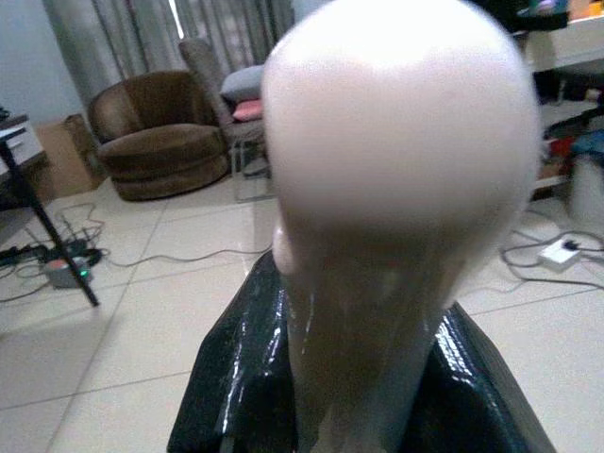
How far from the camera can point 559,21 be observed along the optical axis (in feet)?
3.345

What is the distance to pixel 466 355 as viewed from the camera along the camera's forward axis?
2.37 inches

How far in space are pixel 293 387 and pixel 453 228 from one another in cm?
3.4

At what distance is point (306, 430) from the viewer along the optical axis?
65mm

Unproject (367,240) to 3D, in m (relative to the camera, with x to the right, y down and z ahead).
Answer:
(0.008, 0.002, 0.052)

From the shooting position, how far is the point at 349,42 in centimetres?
5.0

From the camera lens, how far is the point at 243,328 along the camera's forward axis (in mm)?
61

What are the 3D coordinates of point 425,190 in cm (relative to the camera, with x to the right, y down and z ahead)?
(1.6, -0.5, 5.1)

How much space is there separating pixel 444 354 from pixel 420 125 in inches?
1.38

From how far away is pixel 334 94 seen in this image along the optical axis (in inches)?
2.01

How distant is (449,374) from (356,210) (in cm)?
2.9

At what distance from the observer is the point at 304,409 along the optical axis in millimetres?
63

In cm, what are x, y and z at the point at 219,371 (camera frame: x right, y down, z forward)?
(-1.3, 2.2, 5.9)

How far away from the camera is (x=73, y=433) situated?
908 mm

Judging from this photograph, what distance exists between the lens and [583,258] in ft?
3.767

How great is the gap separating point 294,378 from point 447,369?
23mm
